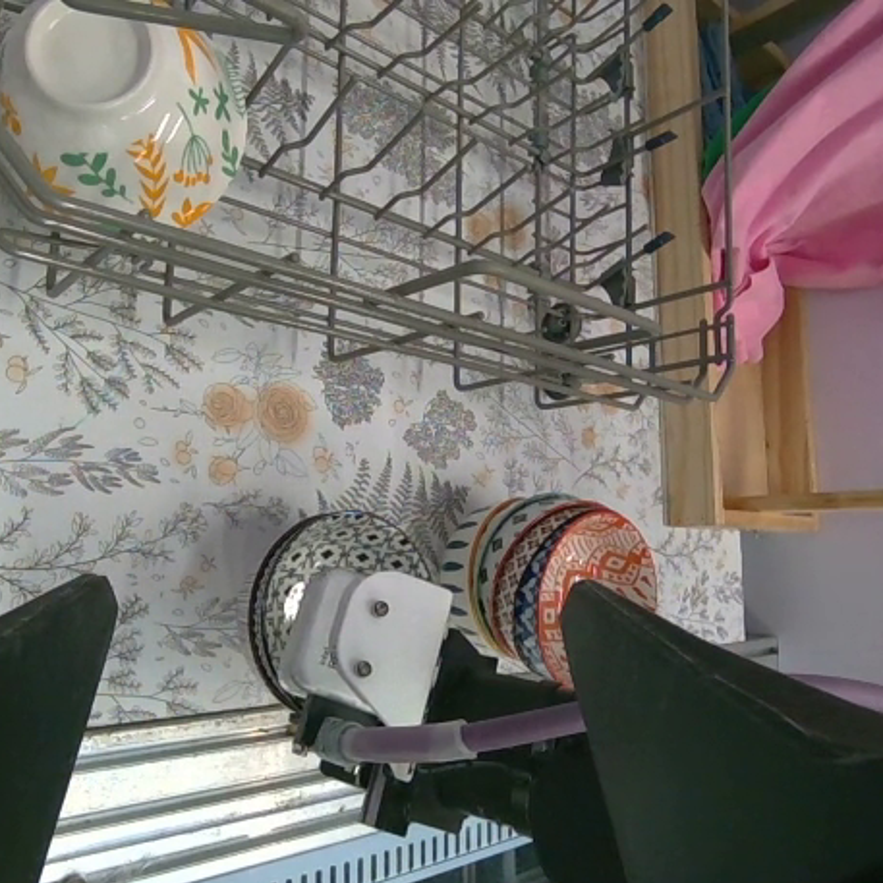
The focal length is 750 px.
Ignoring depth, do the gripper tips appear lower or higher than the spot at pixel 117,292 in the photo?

The gripper tips are lower in the photo.

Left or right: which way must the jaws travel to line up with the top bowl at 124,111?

My answer: left.

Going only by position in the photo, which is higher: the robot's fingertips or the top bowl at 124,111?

The top bowl at 124,111 is higher in the photo.

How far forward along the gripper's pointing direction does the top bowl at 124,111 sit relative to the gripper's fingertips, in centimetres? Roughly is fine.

I'd say 23 centimetres.

